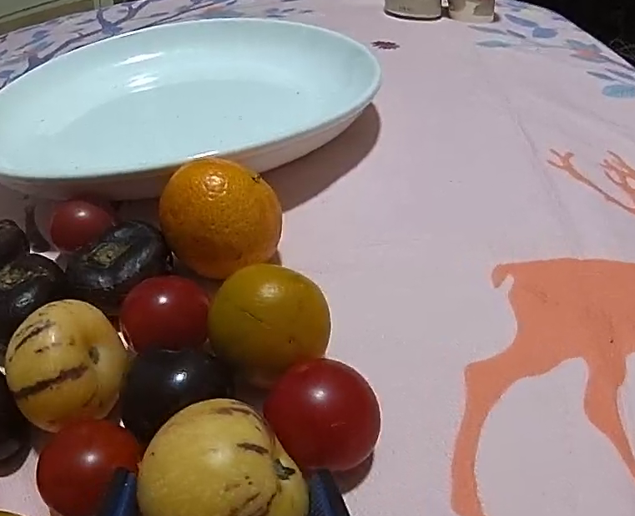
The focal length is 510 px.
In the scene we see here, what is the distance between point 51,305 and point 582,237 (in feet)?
0.734

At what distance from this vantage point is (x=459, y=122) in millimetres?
311

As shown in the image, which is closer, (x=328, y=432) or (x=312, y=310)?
(x=328, y=432)

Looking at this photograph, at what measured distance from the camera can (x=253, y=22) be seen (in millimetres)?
385

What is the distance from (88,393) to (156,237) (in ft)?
0.242

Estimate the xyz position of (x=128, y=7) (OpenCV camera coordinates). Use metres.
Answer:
(-0.250, -0.375, 0.647)

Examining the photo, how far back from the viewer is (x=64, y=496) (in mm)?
108

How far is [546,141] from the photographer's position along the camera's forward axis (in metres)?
0.296

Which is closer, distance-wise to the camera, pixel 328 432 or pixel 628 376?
pixel 328 432

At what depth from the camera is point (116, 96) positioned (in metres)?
0.346

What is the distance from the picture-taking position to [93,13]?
2.114 feet

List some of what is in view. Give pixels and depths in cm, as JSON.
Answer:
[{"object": "pale streaked melon", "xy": [223, 483], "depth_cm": 9.7}]

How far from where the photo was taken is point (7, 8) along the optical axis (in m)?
1.256

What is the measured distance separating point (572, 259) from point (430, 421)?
11.2 centimetres

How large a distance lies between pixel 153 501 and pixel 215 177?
11.6cm

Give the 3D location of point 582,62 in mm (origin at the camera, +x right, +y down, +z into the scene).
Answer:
(263, -200, 433)

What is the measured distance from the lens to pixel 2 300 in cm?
16.5

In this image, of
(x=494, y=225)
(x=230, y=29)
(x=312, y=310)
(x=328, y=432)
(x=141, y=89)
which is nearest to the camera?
(x=328, y=432)
